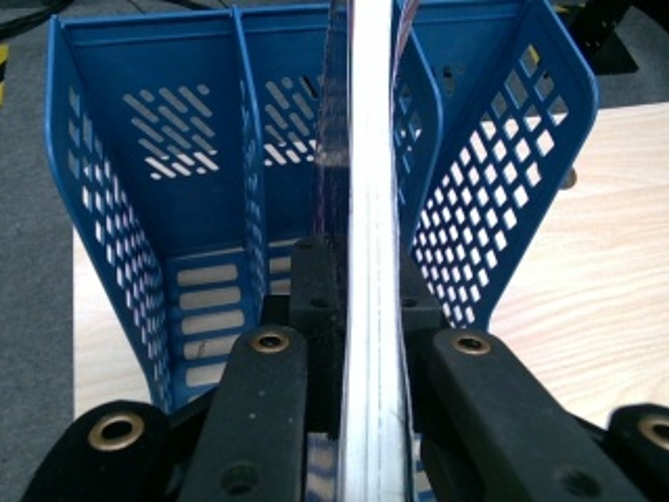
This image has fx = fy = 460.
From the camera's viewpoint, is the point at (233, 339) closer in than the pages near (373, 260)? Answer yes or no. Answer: No.
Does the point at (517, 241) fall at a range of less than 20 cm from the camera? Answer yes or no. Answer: No.
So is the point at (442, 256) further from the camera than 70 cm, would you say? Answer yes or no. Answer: No.
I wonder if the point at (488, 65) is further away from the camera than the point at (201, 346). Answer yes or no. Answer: No.
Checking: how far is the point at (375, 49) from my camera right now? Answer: Roughly 8.7 cm.
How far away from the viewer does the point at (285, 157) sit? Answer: Roughly 34.4 cm.
